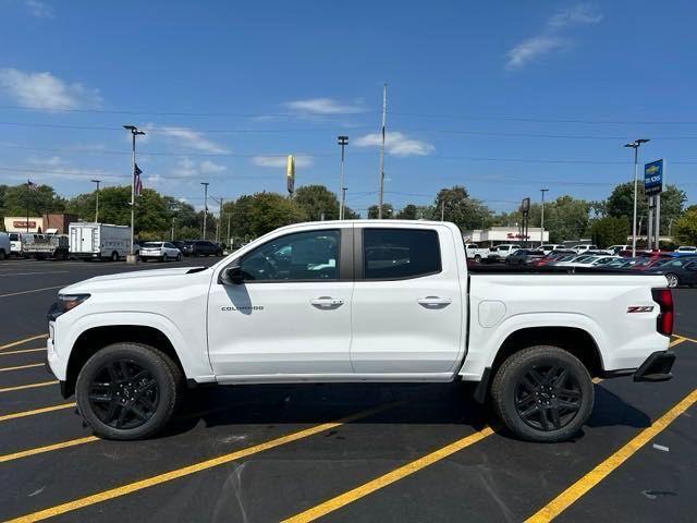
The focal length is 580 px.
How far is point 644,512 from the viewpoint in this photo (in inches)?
147

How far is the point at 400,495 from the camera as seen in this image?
12.9 ft

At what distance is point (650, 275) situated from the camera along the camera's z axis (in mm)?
5176

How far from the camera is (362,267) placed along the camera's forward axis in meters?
4.88

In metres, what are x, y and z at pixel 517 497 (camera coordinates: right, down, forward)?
(1.14, 1.58, 3.93)

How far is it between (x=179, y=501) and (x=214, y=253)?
62384mm

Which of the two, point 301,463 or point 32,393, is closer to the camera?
point 301,463

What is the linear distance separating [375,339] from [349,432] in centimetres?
98

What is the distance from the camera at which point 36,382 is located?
6863 millimetres

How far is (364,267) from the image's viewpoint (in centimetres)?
488

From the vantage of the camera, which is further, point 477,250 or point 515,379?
point 477,250

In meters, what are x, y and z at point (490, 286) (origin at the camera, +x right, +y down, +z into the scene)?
(1.19, 0.21, 4.90)

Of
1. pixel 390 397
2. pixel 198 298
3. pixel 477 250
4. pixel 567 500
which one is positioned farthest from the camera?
pixel 477 250

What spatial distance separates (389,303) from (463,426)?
5.00ft

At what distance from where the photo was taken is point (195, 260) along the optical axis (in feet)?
168

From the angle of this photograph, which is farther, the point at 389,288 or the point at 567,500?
the point at 389,288

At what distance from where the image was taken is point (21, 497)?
387 cm

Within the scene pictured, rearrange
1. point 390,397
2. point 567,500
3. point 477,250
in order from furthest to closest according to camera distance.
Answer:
point 477,250 > point 390,397 > point 567,500

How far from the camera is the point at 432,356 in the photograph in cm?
482

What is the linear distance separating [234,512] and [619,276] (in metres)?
3.67

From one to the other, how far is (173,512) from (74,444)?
1692 millimetres

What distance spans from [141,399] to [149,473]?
2.54 feet

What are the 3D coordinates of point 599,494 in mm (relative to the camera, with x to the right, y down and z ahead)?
(1714, 1587, 3992)
